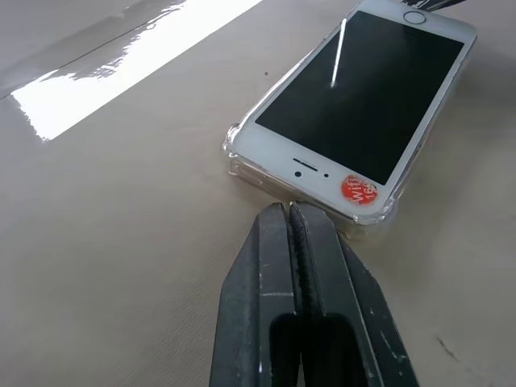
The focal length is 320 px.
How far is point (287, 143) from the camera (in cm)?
11.4
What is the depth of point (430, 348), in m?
0.089
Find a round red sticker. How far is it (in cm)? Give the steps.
Position in the image: (358, 189)
Endpoints: (341, 183), (375, 200)
Span in the image = √((375 − 341)² + (200 − 183)²) = 38 px
True span ≈ 1.2 cm
Depth = focal length × true span ÷ span in the image = 320 × 1.2 ÷ 38 = 10.1 cm
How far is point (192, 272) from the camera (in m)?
0.096
